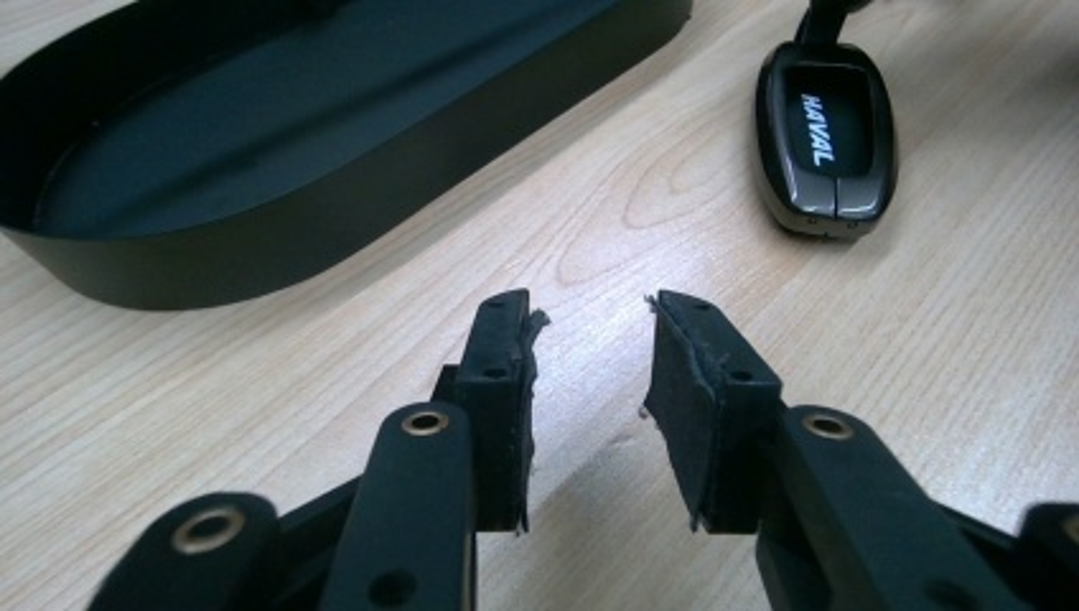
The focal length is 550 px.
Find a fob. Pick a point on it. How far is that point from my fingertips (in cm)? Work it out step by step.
Where the fingertips would meet: pixel (586, 342), depth ≈ 11.4 cm
Fob: pixel (825, 131), depth ≈ 16.2 cm
Forward = object depth − fingertip depth = 16.2 − 11.4 = 4.8 cm
Right of the fingertips ≈ 7.5 cm
Down from the fingertips ≈ -5.9 cm
Total distance = √(forward² + right² + down²) = √(4.8² + 7.5² + (-5.9)²) = 10.7 cm
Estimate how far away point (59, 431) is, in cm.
14.1
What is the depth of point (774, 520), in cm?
7.0
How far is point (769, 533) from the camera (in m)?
0.07
